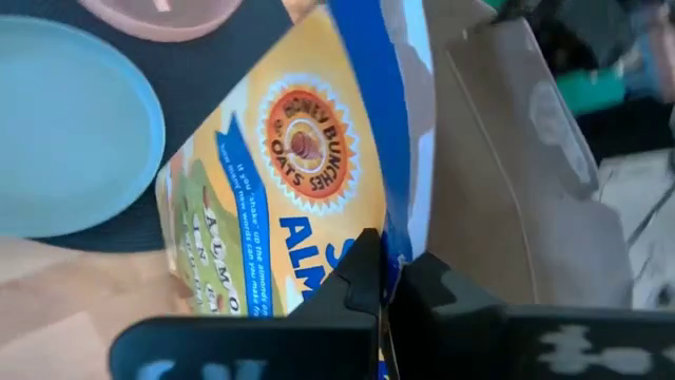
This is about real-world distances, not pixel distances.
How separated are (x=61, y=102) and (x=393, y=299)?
35.7 cm

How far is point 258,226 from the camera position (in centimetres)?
15.8

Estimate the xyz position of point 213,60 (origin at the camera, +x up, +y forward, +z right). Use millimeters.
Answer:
(140, 381, -135)

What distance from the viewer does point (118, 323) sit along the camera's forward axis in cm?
31.3

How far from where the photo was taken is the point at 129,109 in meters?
0.329

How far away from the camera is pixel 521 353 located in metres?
0.036

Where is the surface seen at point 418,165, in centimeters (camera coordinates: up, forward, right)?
(0.5, 7.9, 1.9)

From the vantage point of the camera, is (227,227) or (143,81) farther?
(143,81)

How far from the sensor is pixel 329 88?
4.34 inches

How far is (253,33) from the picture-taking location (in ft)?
1.344

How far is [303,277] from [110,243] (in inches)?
10.29

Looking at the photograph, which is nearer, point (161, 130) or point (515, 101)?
point (515, 101)

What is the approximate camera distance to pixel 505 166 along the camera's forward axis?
28.4cm

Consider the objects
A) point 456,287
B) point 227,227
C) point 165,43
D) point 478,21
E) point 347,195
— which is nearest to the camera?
point 456,287

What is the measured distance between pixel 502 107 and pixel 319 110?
0.662ft

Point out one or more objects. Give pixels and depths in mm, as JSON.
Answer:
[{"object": "green plate", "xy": [63, 127], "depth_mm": 305}]

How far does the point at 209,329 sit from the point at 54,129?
36.1 cm

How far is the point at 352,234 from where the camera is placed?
115 millimetres
